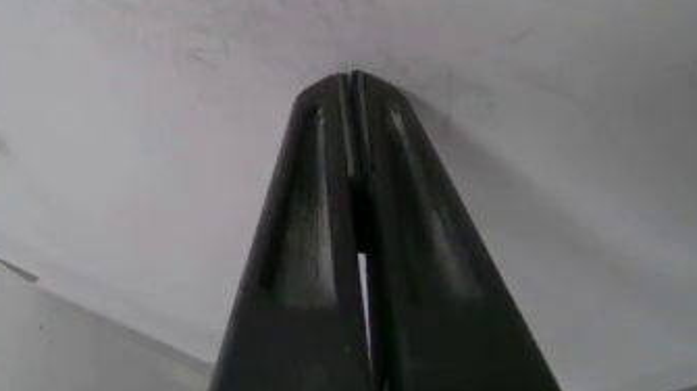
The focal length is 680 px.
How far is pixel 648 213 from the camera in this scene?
150mm

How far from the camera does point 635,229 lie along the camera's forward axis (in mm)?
158

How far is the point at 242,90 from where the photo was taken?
165 millimetres

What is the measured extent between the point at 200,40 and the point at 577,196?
0.296ft

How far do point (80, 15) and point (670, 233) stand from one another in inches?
5.71

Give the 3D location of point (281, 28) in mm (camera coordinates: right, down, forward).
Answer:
(-14, -34, 134)

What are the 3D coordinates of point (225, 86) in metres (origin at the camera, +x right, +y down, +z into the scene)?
(-0.031, -0.027, 0.166)

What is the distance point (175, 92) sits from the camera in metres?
0.180

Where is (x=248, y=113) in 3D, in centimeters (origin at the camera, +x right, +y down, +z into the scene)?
(-2.6, -2.1, 17.5)

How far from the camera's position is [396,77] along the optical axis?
0.433 feet

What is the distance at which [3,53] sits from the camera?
0.199 metres

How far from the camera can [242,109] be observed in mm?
174

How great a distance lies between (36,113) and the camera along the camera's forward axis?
23.5 centimetres

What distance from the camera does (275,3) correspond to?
128mm

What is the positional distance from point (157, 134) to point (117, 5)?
0.064m
